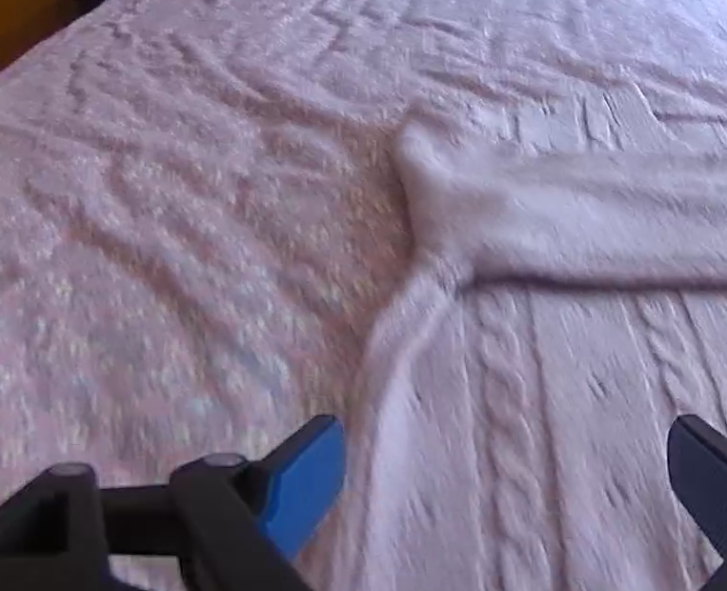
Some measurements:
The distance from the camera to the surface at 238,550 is 7.9 cm.
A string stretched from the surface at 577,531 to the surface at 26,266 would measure 33.1 cm.
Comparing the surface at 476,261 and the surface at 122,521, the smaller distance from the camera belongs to the surface at 122,521.
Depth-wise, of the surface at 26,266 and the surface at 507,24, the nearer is the surface at 26,266.
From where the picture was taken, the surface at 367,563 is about 22.1 cm away.
